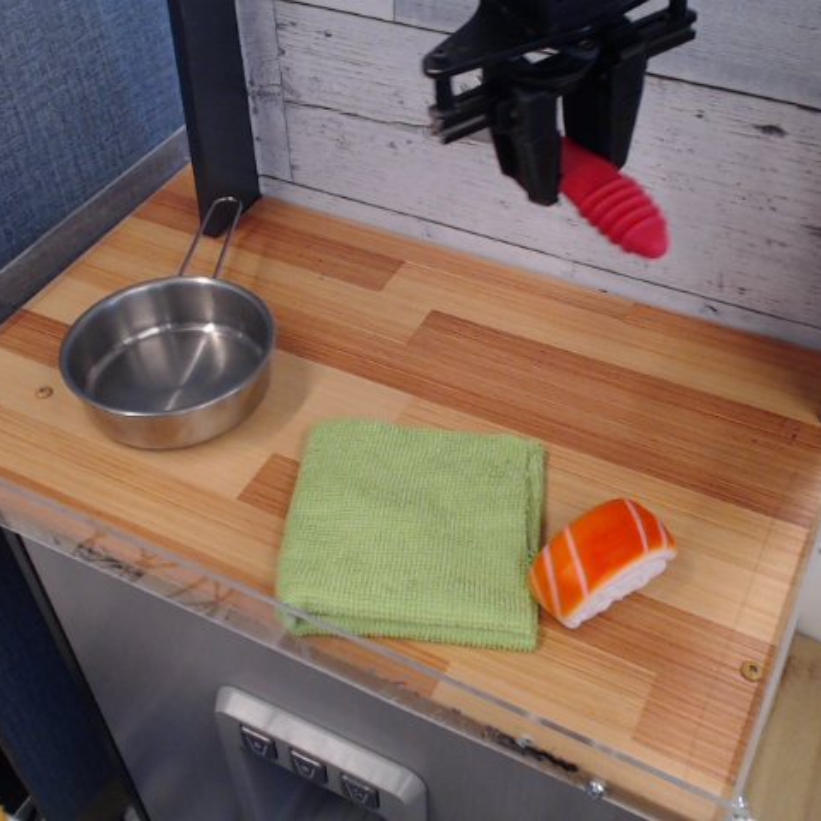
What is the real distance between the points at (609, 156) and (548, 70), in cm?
4.3
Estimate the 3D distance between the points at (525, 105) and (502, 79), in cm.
1.2
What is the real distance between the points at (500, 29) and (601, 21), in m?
0.032
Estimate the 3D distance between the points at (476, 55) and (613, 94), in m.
0.056
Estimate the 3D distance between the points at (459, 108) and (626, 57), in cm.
5.9
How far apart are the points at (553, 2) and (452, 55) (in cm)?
3.5
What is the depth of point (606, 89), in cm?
36.0
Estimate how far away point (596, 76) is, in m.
0.359
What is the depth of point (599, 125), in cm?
37.5
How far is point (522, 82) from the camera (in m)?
0.342
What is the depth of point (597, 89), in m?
0.365
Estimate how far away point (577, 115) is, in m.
0.386
